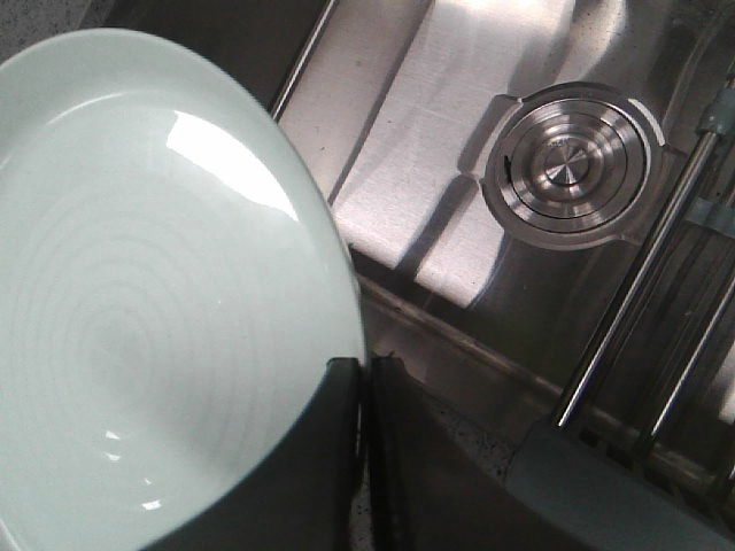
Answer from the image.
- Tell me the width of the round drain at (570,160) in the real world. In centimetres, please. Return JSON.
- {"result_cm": 11.8}
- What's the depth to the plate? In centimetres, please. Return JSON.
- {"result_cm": 17.0}
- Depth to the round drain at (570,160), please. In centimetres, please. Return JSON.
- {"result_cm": 45.7}
